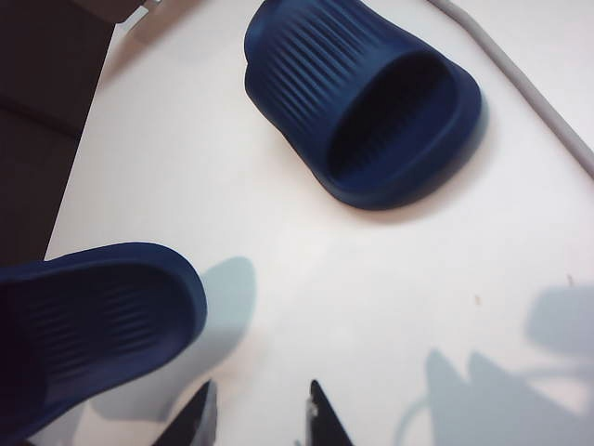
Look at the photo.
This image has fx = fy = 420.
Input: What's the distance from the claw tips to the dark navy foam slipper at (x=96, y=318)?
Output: Around 195 millimetres.
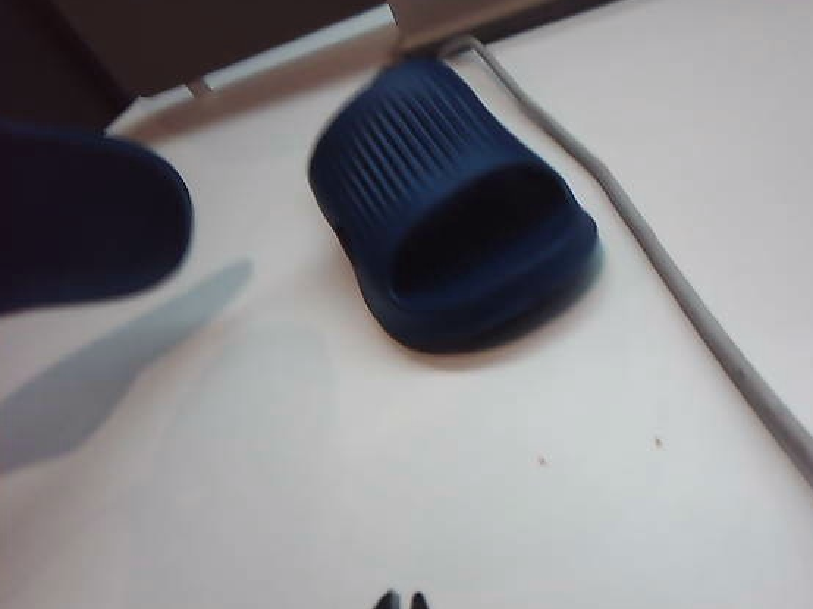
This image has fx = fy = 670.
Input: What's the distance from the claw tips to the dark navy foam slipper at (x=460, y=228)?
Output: Around 248 millimetres.
